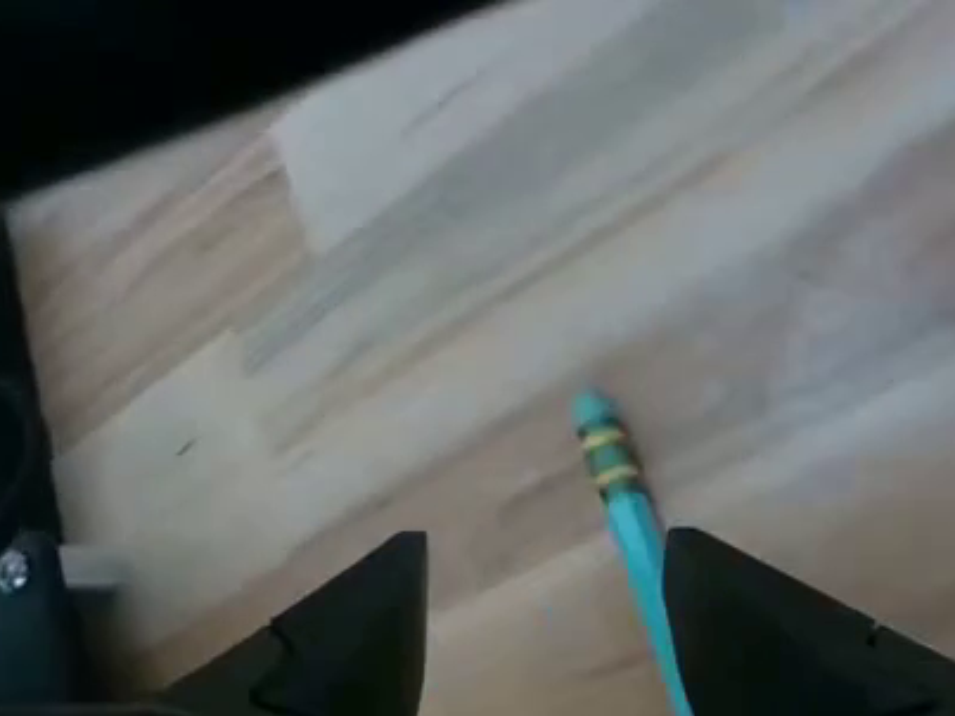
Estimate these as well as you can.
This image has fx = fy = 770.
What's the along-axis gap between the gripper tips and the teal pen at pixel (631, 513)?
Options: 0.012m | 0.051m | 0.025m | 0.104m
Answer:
0.025m
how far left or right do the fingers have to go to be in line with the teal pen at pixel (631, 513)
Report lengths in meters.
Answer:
Right 0.016m
